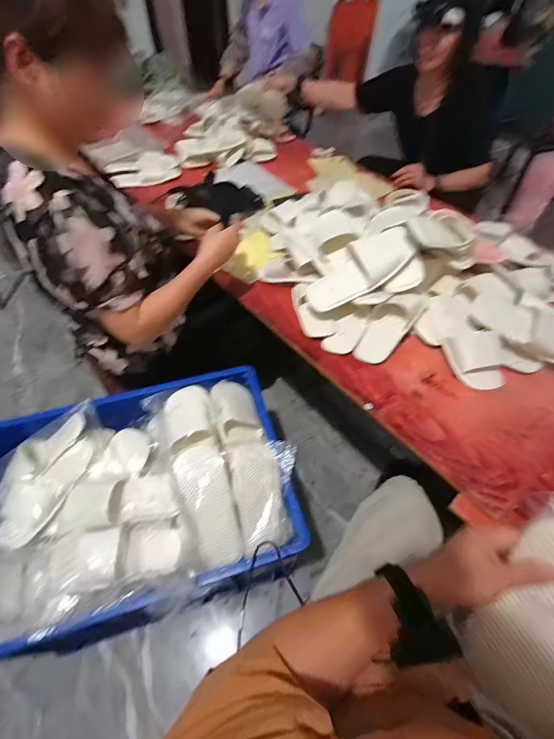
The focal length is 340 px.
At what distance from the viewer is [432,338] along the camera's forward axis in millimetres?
808

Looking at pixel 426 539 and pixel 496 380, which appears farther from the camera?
pixel 496 380

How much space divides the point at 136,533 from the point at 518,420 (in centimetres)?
81.4

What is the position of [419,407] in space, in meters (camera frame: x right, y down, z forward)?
(0.299, 0.080, 0.706)

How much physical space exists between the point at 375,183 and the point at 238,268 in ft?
2.637

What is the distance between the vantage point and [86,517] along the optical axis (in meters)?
0.690

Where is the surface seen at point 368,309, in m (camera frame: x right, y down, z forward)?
(0.229, -0.151, 0.839)

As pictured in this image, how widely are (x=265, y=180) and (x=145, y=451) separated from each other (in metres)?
1.140

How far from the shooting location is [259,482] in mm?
706

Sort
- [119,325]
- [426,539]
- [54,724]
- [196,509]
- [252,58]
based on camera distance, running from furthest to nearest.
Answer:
[252,58] > [54,724] > [119,325] > [196,509] > [426,539]

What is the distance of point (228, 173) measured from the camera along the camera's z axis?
135.8cm

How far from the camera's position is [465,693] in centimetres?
43.1

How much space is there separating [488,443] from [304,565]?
2.312 feet

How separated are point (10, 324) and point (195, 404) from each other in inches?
53.22

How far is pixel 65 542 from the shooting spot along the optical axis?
0.661 meters

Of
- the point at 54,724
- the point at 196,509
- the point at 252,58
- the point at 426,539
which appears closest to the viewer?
the point at 426,539

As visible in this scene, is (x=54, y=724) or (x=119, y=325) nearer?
(x=119, y=325)

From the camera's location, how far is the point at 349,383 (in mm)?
741

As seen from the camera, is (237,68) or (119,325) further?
(237,68)

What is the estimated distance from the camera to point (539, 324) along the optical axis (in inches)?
29.57

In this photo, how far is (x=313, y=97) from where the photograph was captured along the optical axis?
1.947m

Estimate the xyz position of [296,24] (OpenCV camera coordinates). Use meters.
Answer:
(0.102, -1.805, 1.758)

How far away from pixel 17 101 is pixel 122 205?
211 millimetres
